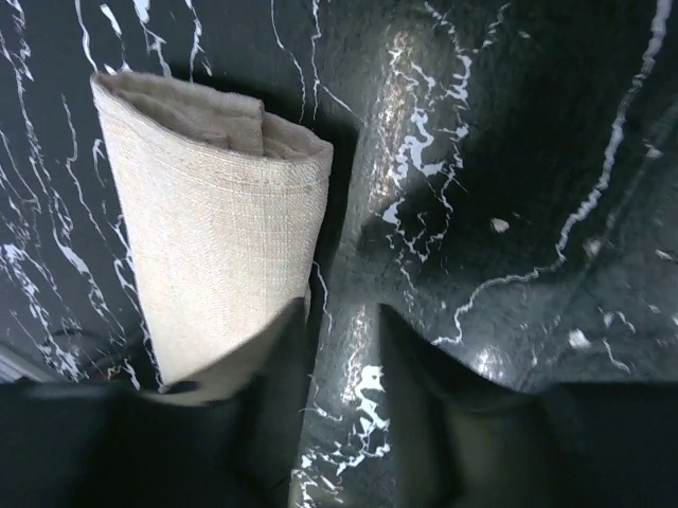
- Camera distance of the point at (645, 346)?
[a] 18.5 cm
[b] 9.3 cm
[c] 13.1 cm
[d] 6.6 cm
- c
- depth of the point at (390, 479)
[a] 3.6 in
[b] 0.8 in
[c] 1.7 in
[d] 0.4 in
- a
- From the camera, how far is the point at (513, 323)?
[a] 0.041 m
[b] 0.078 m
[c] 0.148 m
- c
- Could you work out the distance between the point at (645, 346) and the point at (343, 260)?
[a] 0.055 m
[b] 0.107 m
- b
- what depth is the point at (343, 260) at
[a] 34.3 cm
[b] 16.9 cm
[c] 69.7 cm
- b
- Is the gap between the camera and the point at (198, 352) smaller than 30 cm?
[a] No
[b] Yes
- b
